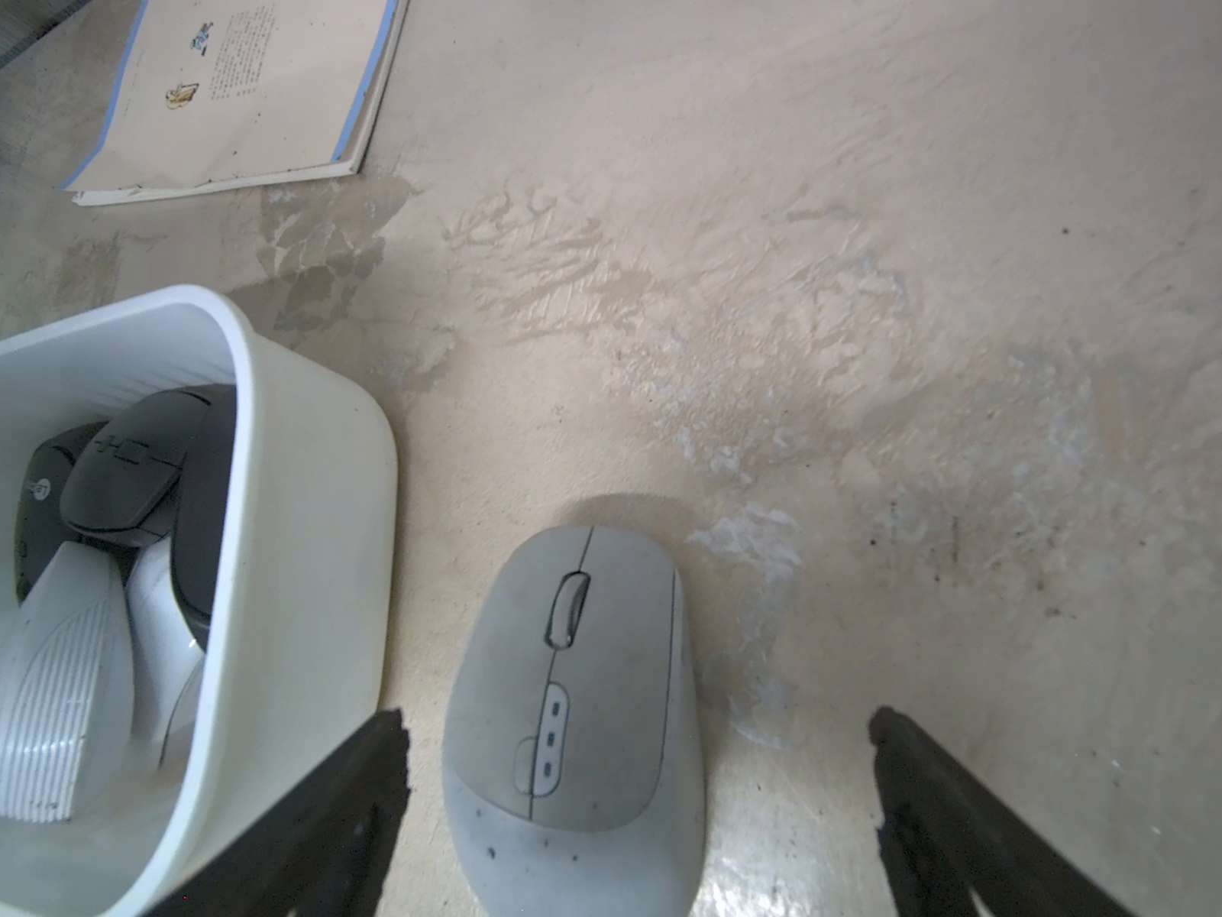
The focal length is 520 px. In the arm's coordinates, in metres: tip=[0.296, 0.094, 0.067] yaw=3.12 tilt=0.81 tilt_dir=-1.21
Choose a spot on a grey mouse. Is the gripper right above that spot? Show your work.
Grey mouse: pixel (579, 699)
Where the gripper would land: (691, 714)
Error right in the picture ≈ -0.024 m
Error up in the picture ≈ 0.003 m
Picture right, in the arm's axes = (cos(yaw), sin(yaw)) = (cos(3.12), sin(3.12)) = (-1.000, 0.022)
Picture up, in the arm's axes = (-sin(yaw), cos(yaw)) = (-0.022, -1.000)
Move = error right * picture right + error up * picture up = -0.024 * (-1.000, 0.022) + 0.003 * (-0.022, -1.000) = (0.024, -0.004) m
Target = tip + move = (0.296, 0.094) + (0.024, -0.004) = (0.320, 0.090) m
Length of the move = sqrt(0.024^2 + (-0.004)^2) = 0.024 m
Lined up (within 0.02 m)? 0.024 >= 0.02, so no
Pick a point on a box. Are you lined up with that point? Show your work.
Box: pixel (309, 494)
Where the gripper would land: (691, 714)
Error right in the picture ≈ -0.105 m
Error up in the picture ≈ 0.052 m
Picture right, in the arm's axes = (cos(yaw), sin(yaw)) = (cos(3.12), sin(3.12)) = (-1.000, 0.022)
Picture up, in the arm's axes = (-sin(yaw), cos(yaw)) = (-0.022, -1.000)
Move = error right * picture right + error up * picture up = -0.105 * (-1.000, 0.022) + 0.052 * (-0.022, -1.000) = (0.104, -0.054) m
Target = tip + move = (0.296, 0.094) + (0.104, -0.054) = (0.400, 0.040) m
Length of the move = sqrt(0.104^2 + (-0.054)^2) = 0.117 m
Lined up (within 0.02 m)? 0.117 >= 0.02, so no
